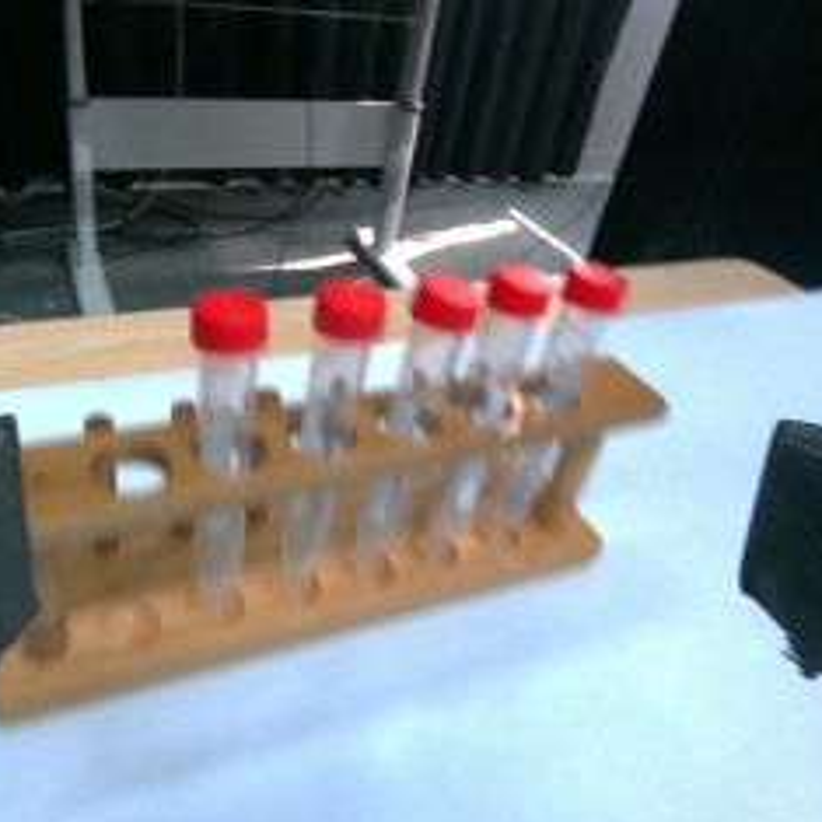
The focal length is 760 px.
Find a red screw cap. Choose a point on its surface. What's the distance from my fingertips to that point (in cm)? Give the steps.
Where the fingertips would meet: at (384, 464), depth ~ 11.2 cm
Red screw cap: at (348, 299), depth ~ 21.0 cm
Forward = object depth - fingertip depth = 21.0 - 11.2 = 9.8 cm
Right of the fingertips ~ -0.1 cm
Down from the fingertips ~ -4.0 cm
Total distance = sqrt(forward**2 + right**2 + down**2) = sqrt(9.8**2 + (-0.1)**2 + (-4.0)**2) = 10.6 cm
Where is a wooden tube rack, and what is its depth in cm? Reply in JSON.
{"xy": [127, 631], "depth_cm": 25.4}
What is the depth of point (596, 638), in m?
0.294
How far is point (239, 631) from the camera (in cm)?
26.1
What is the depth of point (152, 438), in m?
0.225
